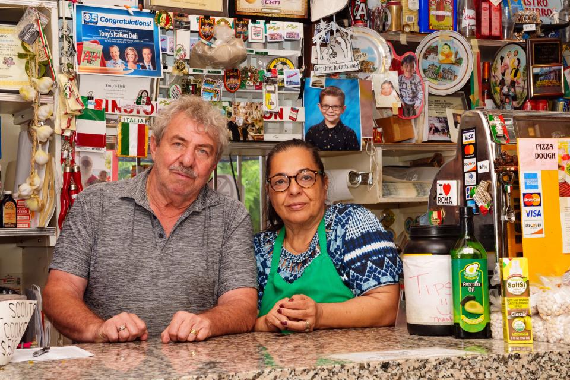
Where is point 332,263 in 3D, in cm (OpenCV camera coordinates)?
(16, 25, 207)

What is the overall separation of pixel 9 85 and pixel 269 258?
1.51 metres

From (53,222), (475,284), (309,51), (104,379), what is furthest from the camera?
(309,51)

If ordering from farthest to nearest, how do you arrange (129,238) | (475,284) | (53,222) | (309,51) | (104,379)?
1. (309,51)
2. (53,222)
3. (129,238)
4. (475,284)
5. (104,379)

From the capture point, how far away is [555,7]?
3816mm

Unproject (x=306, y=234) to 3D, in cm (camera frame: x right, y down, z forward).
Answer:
(8, 16, 215)

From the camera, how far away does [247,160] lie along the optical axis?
3.65 metres

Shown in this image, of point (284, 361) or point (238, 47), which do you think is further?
point (238, 47)

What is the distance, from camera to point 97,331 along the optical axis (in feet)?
5.58

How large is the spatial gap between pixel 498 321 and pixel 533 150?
0.48 m

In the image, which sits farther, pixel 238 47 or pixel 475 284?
pixel 238 47

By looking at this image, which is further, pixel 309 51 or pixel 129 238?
pixel 309 51

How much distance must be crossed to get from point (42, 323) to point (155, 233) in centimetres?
101

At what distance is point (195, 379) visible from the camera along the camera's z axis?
1.09 meters

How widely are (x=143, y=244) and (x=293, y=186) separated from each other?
0.54 metres

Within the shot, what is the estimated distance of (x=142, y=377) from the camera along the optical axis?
1.10m

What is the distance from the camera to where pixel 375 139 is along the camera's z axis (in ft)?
11.2

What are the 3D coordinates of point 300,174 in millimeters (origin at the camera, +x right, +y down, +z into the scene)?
(52, -54, 2111)

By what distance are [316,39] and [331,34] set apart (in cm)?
9

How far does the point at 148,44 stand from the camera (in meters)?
3.02

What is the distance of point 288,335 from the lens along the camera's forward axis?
166cm

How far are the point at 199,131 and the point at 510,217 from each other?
1.07 metres

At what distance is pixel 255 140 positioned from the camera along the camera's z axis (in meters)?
3.18
